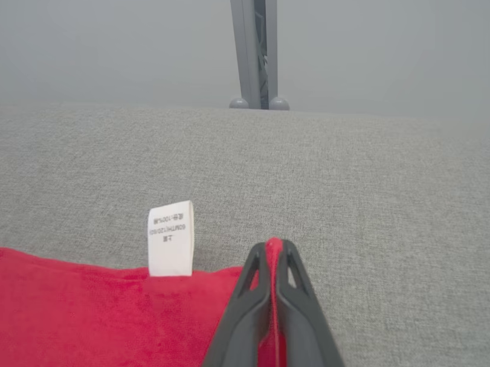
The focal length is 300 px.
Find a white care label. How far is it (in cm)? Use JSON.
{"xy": [171, 238], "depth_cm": 12.8}
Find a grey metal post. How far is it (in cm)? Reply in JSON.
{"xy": [254, 43], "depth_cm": 49.8}
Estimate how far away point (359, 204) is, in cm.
18.3
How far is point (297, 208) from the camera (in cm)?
17.9
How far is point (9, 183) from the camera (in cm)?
20.4
